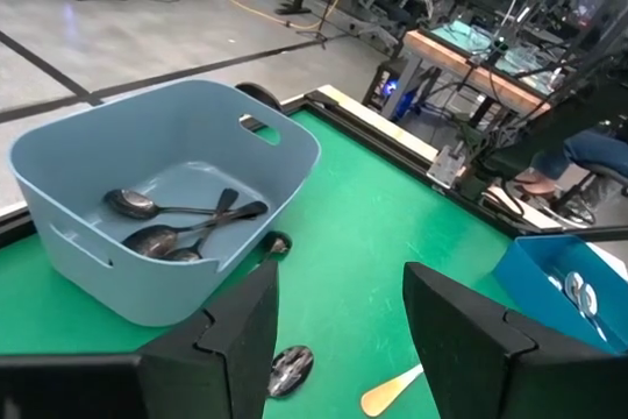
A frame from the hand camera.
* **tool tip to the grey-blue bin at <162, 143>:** 399 mm
